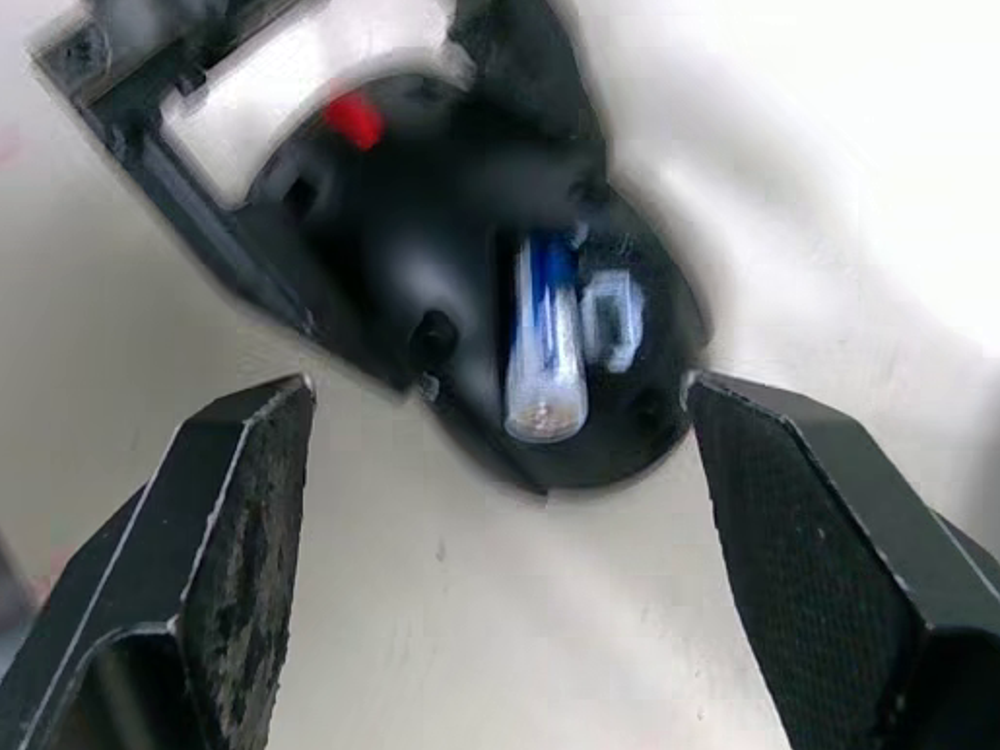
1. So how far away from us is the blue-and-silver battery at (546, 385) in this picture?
13.8 cm
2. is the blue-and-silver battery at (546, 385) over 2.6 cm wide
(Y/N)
N
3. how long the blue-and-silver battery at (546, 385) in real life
4.0 cm
